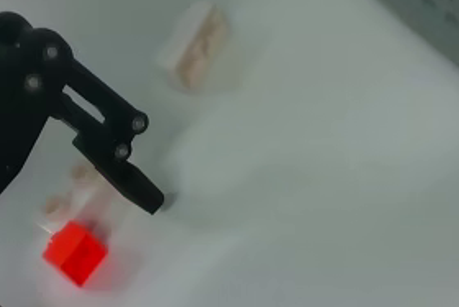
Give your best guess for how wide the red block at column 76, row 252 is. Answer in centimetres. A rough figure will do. About 2 cm.
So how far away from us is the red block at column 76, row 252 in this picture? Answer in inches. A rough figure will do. About 13 in.
